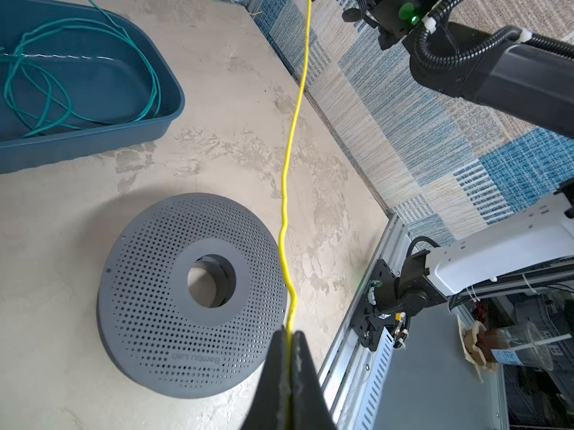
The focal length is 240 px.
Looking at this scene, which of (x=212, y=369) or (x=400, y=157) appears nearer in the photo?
(x=212, y=369)

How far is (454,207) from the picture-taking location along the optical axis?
0.64 meters

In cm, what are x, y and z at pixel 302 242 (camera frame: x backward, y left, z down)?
(-46.5, -3.0, 4.9)

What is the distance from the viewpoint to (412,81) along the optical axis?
0.57 meters

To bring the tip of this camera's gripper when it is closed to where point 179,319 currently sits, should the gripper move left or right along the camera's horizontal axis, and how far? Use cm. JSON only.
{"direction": "left", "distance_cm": 10.5}

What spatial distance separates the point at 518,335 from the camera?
615mm

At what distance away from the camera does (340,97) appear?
2.255 feet

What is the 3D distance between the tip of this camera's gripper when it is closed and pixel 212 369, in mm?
188

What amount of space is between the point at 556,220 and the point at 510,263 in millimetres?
71

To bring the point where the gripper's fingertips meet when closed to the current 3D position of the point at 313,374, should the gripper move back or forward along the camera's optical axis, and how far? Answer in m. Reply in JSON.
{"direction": "back", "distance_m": 0.024}

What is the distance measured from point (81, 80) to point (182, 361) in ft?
1.19

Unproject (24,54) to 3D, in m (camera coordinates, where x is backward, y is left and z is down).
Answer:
(-0.292, 0.319, -0.183)

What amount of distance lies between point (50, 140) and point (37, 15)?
0.17 metres

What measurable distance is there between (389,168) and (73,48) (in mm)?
700

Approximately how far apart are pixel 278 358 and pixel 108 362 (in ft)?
0.86

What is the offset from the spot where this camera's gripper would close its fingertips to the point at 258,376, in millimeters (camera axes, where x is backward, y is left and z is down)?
(-232, 39, 152)

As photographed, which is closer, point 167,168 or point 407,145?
point 167,168

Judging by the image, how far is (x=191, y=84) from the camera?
446 millimetres

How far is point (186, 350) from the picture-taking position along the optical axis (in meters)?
0.23

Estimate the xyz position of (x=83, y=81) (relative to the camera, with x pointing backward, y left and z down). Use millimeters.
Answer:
(-328, 277, -170)

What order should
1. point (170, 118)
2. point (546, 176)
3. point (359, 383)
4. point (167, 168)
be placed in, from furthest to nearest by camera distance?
1. point (546, 176)
2. point (359, 383)
3. point (167, 168)
4. point (170, 118)

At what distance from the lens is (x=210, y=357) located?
0.24 metres

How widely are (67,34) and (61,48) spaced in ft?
0.06

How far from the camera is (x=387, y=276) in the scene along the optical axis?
578mm

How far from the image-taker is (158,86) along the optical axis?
1.117ft

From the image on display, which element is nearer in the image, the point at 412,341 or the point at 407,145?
the point at 412,341

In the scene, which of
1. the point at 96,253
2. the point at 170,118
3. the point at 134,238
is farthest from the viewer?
the point at 170,118
